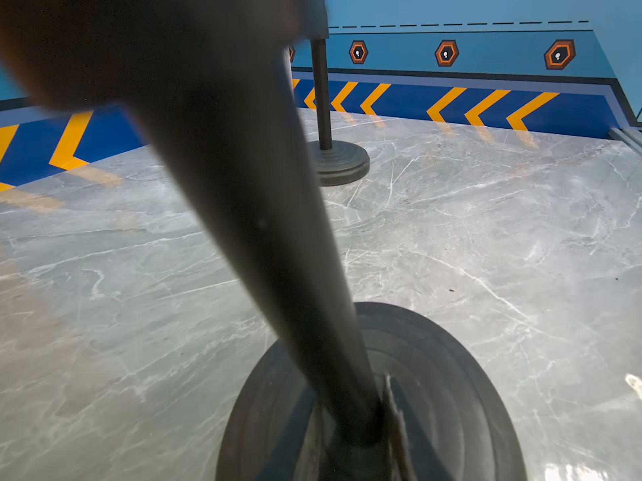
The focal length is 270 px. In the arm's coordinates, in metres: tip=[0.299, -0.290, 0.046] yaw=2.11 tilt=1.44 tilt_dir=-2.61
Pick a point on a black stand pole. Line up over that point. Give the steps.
Black stand pole: pixel (341, 159)
Spot straight below the gripper: (353, 440)
Gap right in the picture ≈ -0.013 m
Gap up in the picture ≈ 0.275 m
Picture right, in the arm's axes = (cos(yaw), sin(yaw)) = (cos(2.11), sin(2.11)) = (-0.513, 0.858)
Picture up, in the arm's axes = (-sin(yaw), cos(yaw)) = (-0.858, -0.513)
Move = gap right · picture right + gap up · picture up = -0.013 · (-0.513, 0.858) + 0.275 · (-0.858, -0.513) = (-0.229, -0.152) m
Target = tip + move = (0.299, -0.290) + (-0.229, -0.152) = (0.070, -0.442) m
Length of the move = √((-0.229)² + (-0.152)²) = 0.275 m
Lined up already (within 0.02 m)? 0.275 ≥ 0.02, so no
